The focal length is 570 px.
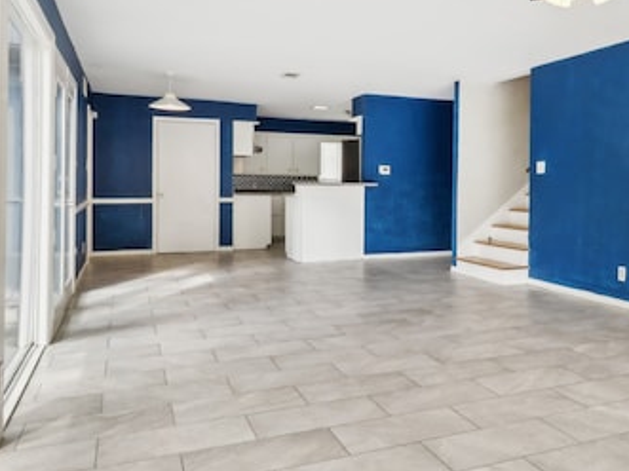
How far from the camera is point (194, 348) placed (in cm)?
420

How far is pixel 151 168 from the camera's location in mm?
9544

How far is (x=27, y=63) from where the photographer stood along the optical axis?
13.3 ft

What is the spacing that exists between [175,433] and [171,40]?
4066 millimetres

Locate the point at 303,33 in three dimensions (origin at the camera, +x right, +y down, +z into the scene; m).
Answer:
(-0.09, -1.83, 5.16)

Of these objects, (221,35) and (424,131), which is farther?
(424,131)

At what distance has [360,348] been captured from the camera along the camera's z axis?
4.05m

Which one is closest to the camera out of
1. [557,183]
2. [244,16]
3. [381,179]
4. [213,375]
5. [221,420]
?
[221,420]

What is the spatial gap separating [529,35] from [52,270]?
170 inches

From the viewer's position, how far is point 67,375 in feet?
12.4

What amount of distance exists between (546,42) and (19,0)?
165 inches

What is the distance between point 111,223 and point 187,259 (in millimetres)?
1514

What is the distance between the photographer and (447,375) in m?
3.43

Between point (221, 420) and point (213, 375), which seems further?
point (213, 375)

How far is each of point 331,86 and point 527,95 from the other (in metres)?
2.80

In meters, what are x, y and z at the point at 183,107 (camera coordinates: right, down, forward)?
(-1.60, -1.64, 7.55)

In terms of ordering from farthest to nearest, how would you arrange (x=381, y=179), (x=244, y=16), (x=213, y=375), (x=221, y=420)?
(x=381, y=179), (x=244, y=16), (x=213, y=375), (x=221, y=420)

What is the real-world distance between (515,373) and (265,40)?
383 centimetres

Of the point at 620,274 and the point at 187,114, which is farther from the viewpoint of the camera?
the point at 187,114

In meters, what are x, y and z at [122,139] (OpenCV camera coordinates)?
(-2.87, -1.52, 9.45)

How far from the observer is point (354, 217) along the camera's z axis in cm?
848

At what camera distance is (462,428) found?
106 inches

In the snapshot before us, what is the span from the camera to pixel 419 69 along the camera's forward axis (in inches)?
258
